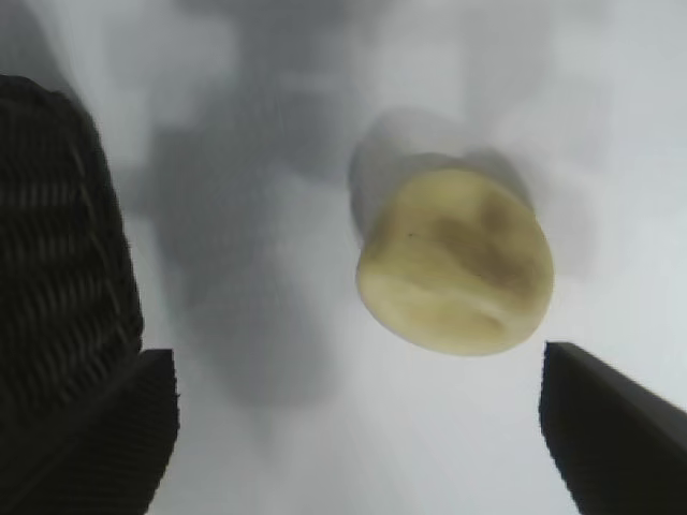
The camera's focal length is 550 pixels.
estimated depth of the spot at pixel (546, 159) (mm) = 204
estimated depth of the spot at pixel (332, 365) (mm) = 245
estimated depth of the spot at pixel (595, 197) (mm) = 201
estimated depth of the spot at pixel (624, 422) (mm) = 89
